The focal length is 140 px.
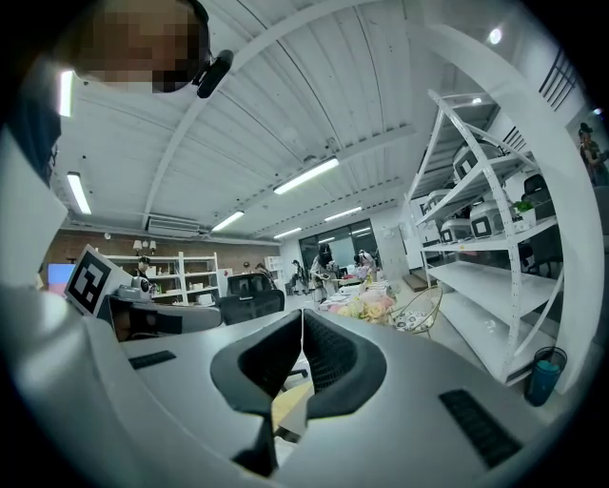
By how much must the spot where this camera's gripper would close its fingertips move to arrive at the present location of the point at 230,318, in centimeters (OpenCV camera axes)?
(-55.6, 54.0, 83.6)

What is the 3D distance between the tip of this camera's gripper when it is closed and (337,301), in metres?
1.361

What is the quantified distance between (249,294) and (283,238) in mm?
4157

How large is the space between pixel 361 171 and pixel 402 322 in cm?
295.7

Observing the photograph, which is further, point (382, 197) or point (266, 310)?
point (382, 197)

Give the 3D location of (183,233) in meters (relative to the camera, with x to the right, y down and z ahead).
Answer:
(-3.403, -0.182, 3.317)

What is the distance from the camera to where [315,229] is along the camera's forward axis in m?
4.878

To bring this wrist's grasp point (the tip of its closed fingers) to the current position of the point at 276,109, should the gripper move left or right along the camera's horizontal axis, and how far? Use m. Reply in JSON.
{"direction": "left", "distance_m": 0.332}

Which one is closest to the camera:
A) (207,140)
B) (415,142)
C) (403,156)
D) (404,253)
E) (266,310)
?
(266,310)

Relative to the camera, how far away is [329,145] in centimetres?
207.8

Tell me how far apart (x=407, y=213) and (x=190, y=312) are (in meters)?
5.800

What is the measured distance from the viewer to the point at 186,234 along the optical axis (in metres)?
3.429

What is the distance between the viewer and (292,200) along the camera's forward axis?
146.92 inches

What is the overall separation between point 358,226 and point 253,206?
11.798 feet

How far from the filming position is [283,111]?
1.377m

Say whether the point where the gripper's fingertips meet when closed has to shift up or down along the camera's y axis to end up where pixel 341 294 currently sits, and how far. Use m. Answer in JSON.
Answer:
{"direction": "down", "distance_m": 0.543}

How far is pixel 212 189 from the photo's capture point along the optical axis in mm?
2490

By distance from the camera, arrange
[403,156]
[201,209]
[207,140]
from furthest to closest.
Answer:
[201,209] > [403,156] > [207,140]

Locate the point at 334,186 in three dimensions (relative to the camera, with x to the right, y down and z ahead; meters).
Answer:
(0.724, -1.338, 3.395)

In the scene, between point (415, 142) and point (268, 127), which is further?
point (415, 142)

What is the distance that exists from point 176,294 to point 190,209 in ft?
6.835

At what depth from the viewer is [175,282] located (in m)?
3.009

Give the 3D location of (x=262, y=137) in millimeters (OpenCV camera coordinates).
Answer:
(-594, -1422, 1704)

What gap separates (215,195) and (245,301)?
2703 millimetres

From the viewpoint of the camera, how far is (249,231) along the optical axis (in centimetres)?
529.7

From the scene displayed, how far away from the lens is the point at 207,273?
353.8 centimetres

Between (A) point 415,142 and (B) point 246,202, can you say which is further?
(B) point 246,202
